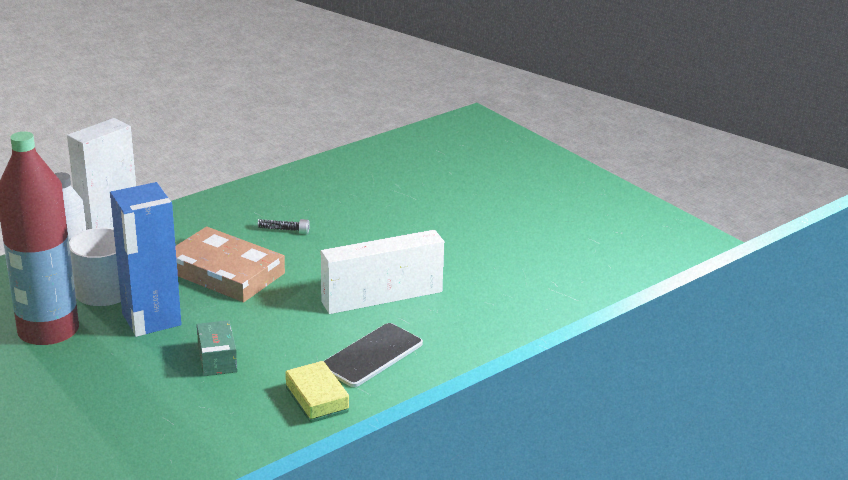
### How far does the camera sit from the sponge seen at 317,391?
5.9 ft

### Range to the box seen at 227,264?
6.8 ft

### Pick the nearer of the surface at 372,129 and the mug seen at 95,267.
the mug seen at 95,267

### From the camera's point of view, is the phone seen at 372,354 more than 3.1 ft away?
yes

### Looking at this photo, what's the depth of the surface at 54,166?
12.5 ft

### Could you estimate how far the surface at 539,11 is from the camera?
14.3 ft

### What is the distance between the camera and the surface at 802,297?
5.8 ft

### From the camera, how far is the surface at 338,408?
5.9 ft

